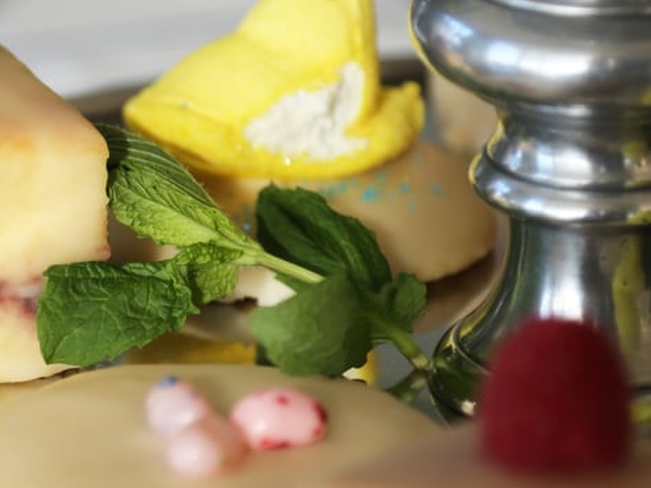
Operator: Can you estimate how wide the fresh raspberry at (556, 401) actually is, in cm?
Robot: 1.7
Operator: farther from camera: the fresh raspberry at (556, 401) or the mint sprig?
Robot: mint sprig
